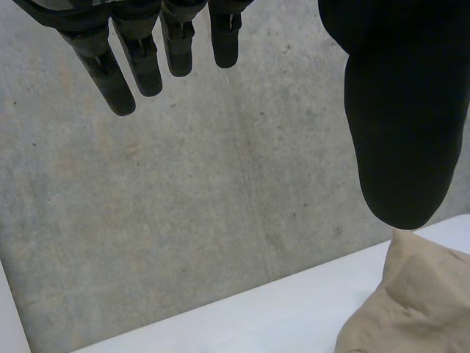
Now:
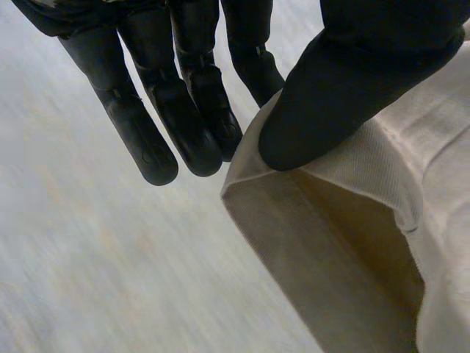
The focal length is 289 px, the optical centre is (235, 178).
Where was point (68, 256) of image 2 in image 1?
[68, 137]
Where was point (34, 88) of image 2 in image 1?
out of view
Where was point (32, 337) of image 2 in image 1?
[29, 187]
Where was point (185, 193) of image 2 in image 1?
[173, 119]
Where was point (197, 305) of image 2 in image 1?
[158, 203]
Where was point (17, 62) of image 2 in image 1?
out of view
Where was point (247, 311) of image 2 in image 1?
[192, 217]
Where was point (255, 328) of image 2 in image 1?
[194, 230]
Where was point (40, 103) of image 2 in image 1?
out of view
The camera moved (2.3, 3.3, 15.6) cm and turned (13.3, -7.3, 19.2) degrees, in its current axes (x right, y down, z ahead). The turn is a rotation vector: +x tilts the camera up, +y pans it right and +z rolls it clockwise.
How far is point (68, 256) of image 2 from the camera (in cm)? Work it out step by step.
In image 1: (68, 137)
Lens distortion: small
Without the rotation = (68, 137) rotated by (-13.3, 7.3, -19.2) degrees = (118, 252)
Disparity in x = 118 − 68 = 50 px
Pixels from centre = 118 − 235 = -117 px
Depth = (focal length × move right − pixels from centre × move ahead) ÷ disparity = (289 × 2.3 − (-117) × 15.6) ÷ 50 = (664.7 − (-1825.2)) ÷ 50 = 2489.9 ÷ 50 = 49.8 cm
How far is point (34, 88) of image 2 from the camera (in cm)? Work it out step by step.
In image 1: out of view, so can't triangulate
Depth by eye ≈ 57.0 cm
